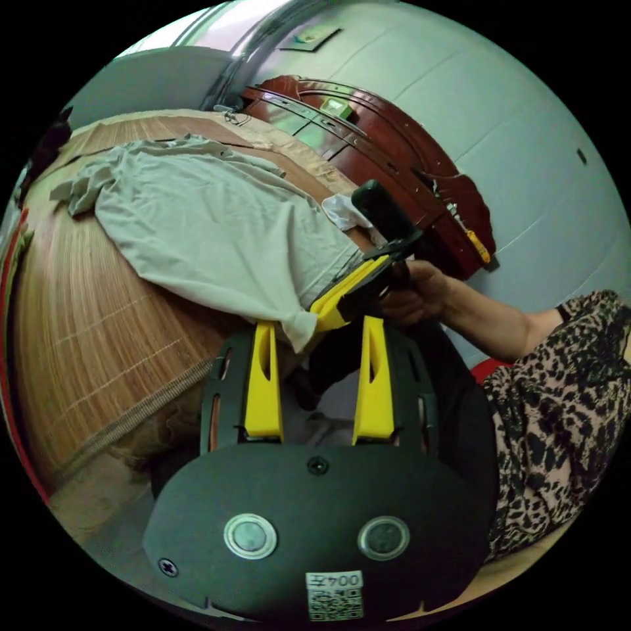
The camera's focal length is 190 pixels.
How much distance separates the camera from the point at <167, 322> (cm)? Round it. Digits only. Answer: 16
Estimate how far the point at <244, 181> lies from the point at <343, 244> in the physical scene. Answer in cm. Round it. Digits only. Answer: 31
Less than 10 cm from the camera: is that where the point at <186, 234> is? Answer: No
